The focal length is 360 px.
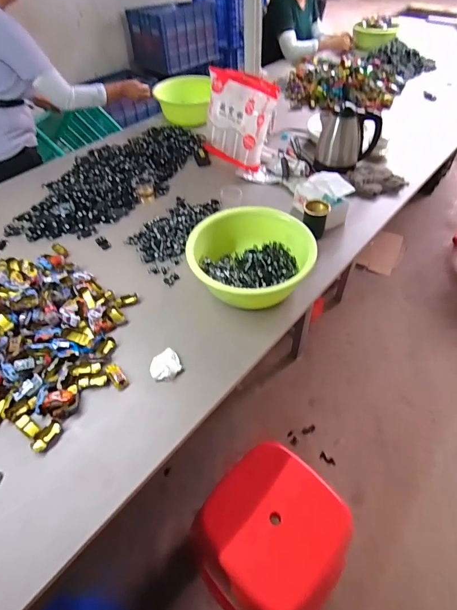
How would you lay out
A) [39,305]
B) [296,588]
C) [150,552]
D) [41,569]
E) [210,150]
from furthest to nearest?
[210,150] → [150,552] → [39,305] → [296,588] → [41,569]

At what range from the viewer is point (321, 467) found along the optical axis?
1.34 metres

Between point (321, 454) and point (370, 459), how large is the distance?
0.18 metres

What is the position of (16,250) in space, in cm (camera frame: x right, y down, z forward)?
(-64.6, -16.8, 109.9)

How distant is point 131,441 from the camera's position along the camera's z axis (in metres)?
0.73

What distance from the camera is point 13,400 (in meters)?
0.77

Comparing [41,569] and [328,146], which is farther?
[328,146]

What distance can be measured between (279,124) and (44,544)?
5.529 ft

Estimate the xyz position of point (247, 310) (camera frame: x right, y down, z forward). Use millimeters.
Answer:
(49, 14, 925)

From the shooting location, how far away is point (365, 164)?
1.29m

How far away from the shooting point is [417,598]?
105.3 centimetres

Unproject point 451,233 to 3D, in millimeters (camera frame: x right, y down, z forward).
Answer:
(1407, -455, 2230)

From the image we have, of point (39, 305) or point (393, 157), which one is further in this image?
point (393, 157)

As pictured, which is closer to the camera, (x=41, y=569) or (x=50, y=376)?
(x=41, y=569)

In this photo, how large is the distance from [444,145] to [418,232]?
82.9cm

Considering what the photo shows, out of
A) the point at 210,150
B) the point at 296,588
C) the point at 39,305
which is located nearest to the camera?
the point at 296,588

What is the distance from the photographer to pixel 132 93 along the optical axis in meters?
1.47

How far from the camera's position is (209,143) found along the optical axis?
140.6cm

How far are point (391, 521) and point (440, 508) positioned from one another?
0.627ft

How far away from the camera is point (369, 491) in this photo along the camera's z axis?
1.26 metres

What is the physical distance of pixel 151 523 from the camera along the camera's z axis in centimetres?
124.2

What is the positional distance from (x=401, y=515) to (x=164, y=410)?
0.97 metres

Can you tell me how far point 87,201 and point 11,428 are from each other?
2.369ft
